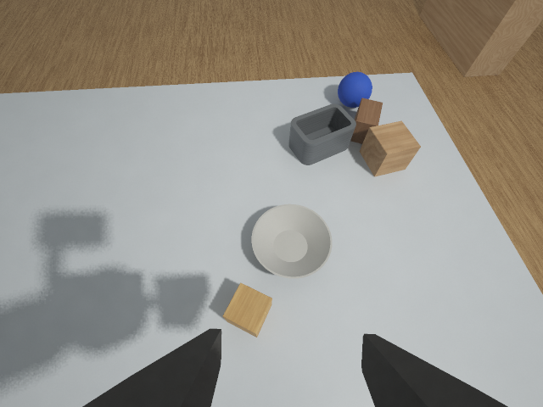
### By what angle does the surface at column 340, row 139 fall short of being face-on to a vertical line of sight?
90°

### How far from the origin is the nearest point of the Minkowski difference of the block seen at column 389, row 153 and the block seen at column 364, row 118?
6 mm

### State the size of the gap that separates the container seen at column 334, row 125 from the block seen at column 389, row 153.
19 mm

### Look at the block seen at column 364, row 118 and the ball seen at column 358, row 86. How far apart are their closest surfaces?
10 mm

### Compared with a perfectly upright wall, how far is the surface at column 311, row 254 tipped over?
49°

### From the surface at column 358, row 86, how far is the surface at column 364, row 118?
66 mm

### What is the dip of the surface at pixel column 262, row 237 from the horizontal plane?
42°

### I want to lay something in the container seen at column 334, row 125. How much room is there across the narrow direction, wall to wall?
44 mm

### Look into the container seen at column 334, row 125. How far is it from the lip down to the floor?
39 mm

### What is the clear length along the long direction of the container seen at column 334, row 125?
74 mm

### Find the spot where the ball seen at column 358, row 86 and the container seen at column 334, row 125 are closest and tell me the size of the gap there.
44 mm

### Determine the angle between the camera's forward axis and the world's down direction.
31°

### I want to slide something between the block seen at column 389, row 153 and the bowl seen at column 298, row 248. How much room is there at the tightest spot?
124 mm

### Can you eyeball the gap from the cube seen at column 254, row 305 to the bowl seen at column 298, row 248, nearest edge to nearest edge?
26 mm

